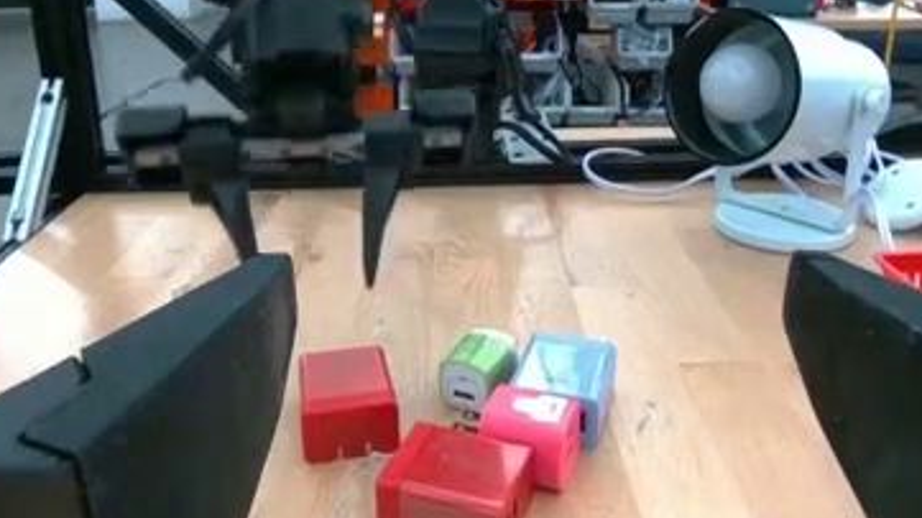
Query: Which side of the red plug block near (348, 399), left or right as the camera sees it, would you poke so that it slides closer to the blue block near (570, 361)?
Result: left
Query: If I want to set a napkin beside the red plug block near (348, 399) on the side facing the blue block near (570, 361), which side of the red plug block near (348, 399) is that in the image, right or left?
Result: right
